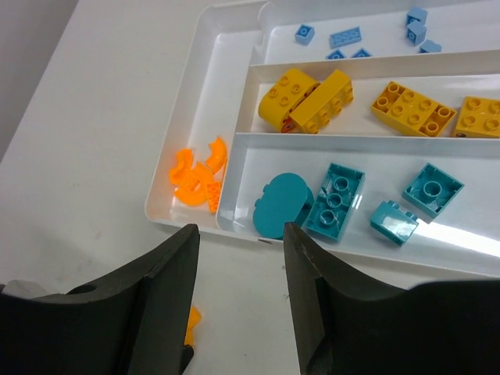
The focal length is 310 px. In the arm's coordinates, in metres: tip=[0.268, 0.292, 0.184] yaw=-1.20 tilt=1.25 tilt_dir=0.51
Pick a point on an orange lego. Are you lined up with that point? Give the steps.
Orange lego: at (480, 113)
Where the gripper would land if it went straight down: (310, 264)
Offset right in the picture: about 0.153 m
Offset up in the picture: about 0.109 m
Picture right, in the arm's axes = (cos(yaw), sin(yaw)) = (cos(-1.20), sin(-1.20)) = (0.362, -0.932)
Picture up, in the arm's axes = (-sin(yaw), cos(yaw)) = (0.932, 0.362)
Move = offset right * picture right + offset up * picture up = 0.153 * (0.362, -0.932) + 0.109 * (0.932, 0.362) = (0.157, -0.103) m
Target = tip + move = (0.268, 0.292) + (0.157, -0.103) = (0.425, 0.189) m
Distance to move = sqrt(0.157^2 + (-0.103)^2) = 0.188 m
Lined up (within 0.02 m)? 0.188 >= 0.02, so no
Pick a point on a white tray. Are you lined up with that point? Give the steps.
White tray: at (237, 37)
Where the gripper would land if it went straight down: (310, 264)
Offset right in the picture: about -0.070 m
Offset up in the picture: about 0.286 m
Picture right, in the arm's axes = (cos(yaw), sin(yaw)) = (cos(-1.20), sin(-1.20)) = (0.362, -0.932)
Picture up, in the arm's axes = (-sin(yaw), cos(yaw)) = (0.932, 0.362)
Move = offset right * picture right + offset up * picture up = -0.070 * (0.362, -0.932) + 0.286 * (0.932, 0.362) = (0.241, 0.169) m
Target = tip + move = (0.268, 0.292) + (0.241, 0.169) = (0.509, 0.461) m
Distance to move = sqrt(0.241^2 + 0.169^2) = 0.294 m
Lined up (within 0.02 m)? 0.294 >= 0.02, so no
